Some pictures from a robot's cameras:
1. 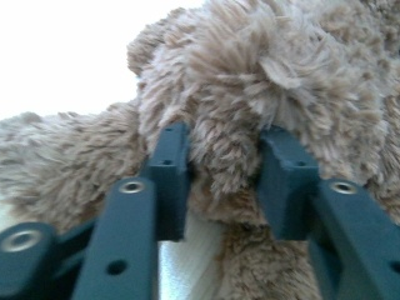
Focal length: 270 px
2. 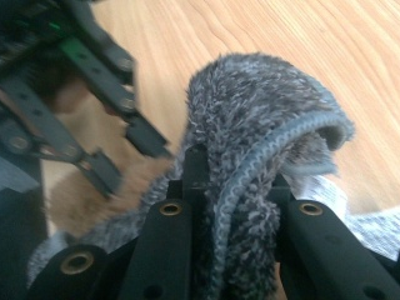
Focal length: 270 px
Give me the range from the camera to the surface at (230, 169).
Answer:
It's 76 mm away.
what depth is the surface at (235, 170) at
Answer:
The surface at (235, 170) sits about 75 mm away.
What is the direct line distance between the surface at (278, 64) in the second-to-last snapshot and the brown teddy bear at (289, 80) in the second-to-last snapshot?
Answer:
Roughly 8 mm.
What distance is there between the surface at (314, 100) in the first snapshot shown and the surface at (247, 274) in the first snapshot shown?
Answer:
Somewhere around 91 mm.
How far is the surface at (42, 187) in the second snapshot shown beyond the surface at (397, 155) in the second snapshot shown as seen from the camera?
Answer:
My estimate is 43 mm.
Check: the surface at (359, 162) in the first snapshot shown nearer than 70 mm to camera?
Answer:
No.
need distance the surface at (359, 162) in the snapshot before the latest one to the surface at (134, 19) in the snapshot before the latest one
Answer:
They're about 315 mm apart.
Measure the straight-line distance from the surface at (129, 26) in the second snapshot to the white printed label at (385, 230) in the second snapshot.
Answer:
Just about 321 mm.
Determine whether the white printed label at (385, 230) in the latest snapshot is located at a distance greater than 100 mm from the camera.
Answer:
Yes.
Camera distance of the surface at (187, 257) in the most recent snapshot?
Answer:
That's 56 mm.
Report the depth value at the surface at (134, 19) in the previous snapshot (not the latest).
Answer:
Somewhere near 336 mm.
